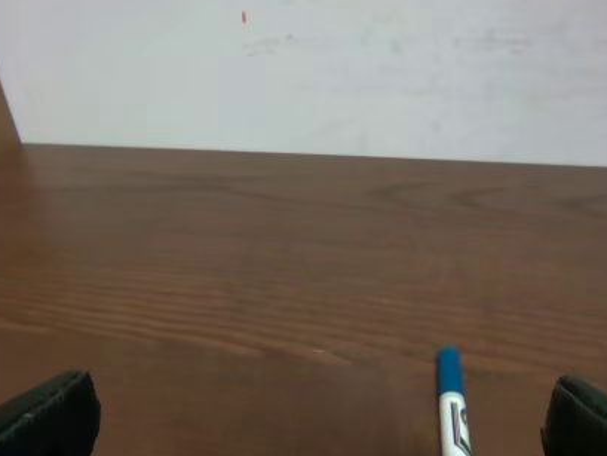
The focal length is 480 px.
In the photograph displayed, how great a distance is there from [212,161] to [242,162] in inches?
1.63

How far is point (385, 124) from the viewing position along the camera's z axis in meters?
0.597

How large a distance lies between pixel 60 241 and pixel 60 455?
43.9cm

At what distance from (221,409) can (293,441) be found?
5.0 centimetres

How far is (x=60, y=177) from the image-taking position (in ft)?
2.027

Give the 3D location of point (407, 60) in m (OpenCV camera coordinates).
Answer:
(0.120, -0.194, 0.553)

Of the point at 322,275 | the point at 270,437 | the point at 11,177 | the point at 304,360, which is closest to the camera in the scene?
the point at 270,437

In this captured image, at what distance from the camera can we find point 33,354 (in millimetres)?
344

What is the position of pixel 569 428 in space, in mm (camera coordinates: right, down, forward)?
(49, 37, 87)

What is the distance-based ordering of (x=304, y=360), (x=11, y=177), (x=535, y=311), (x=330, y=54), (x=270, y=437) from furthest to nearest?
(x=11, y=177) → (x=330, y=54) → (x=535, y=311) → (x=304, y=360) → (x=270, y=437)

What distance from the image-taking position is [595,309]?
35.4cm

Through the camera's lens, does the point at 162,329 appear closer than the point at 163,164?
Yes

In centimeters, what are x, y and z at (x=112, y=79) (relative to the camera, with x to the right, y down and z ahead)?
(-25.7, -19.9, 65.2)

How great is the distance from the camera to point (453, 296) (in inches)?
14.79

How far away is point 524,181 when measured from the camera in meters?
0.538

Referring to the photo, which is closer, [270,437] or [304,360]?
[270,437]

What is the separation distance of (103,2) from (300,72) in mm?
261

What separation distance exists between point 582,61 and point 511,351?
0.364 m

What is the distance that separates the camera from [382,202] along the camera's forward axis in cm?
51.3

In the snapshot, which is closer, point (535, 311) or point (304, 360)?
point (304, 360)

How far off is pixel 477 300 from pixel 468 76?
0.295m

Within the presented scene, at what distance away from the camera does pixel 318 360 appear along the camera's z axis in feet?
1.068

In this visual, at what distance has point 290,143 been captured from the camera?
0.639 m
